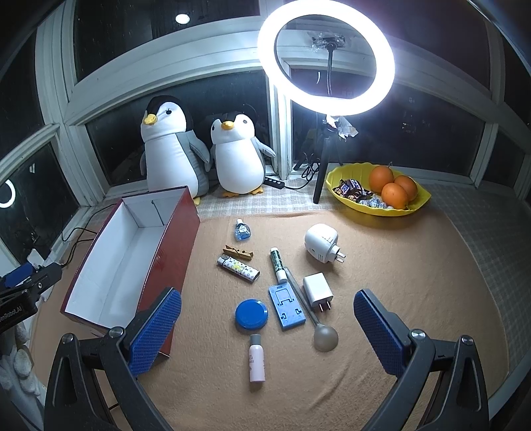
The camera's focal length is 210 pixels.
The z-distance from the camera to the blue round lid is 291 millimetres.
The vector from the small blue bottle seen at (241, 229) to the blue round lid seen at (251, 314) has a length of 181 millimetres.
The true width of the blue round lid is 51 millimetres.
The image puts the small blue bottle seen at (241, 229) at a depth of 415 millimetres.
The camera sees the blue phone stand at a depth of 303 millimetres.
